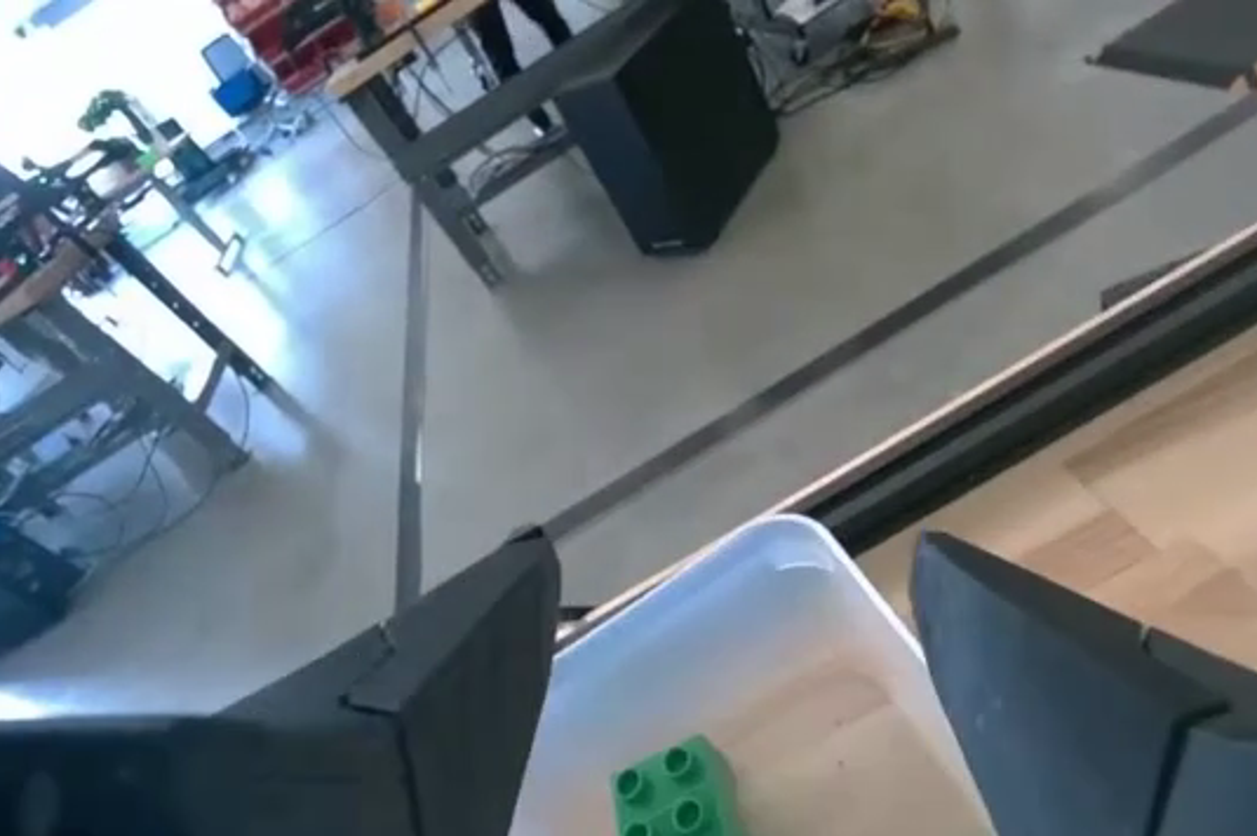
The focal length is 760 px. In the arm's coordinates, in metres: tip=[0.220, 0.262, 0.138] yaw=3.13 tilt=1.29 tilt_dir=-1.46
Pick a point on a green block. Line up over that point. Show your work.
Green block: pixel (675, 794)
Going straight down, the gripper lands: below the image
Offset right in the image ≈ -0.060 m
Offset up in the image ≈ 0.032 m
Image right, in the arm's axes = (cos(yaw), sin(yaw)) = (cos(3.13), sin(3.13)) = (-1.000, 0.012)
Image up, in the arm's axes = (-sin(yaw), cos(yaw)) = (-0.012, -1.000)
Move = offset right × image right + offset up × image up = -0.060 × (-1.000, 0.012) + 0.032 × (-0.012, -1.000) = (0.060, -0.033) m
New position = tip + move = (0.220, 0.262) + (0.060, -0.033) = (0.280, 0.229) m
Distance to move = √(0.060² + (-0.033)²) = 0.068 m
Already lined up (within 0.02 m)? 0.068 ≥ 0.02, so no
